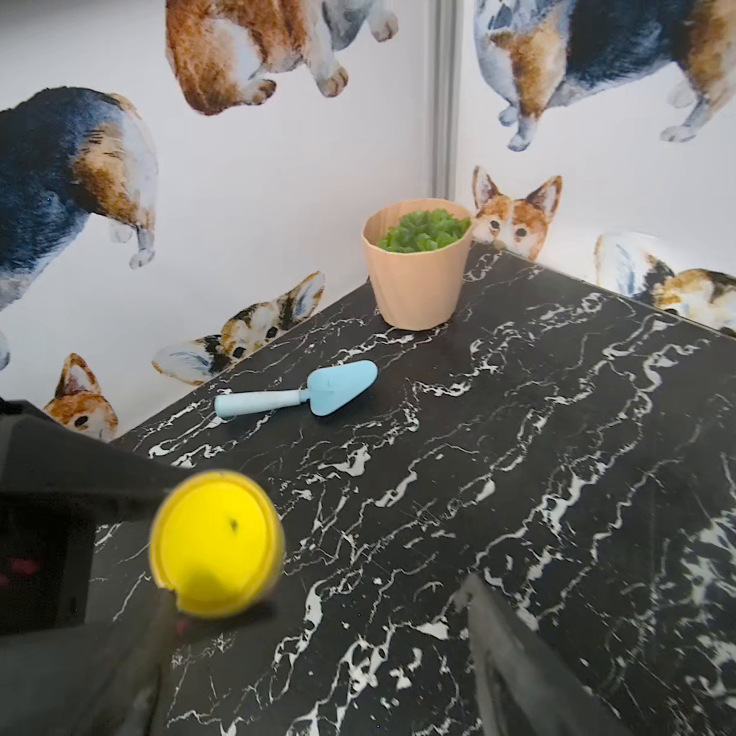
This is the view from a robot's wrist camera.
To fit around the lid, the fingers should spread 32 millimeters.
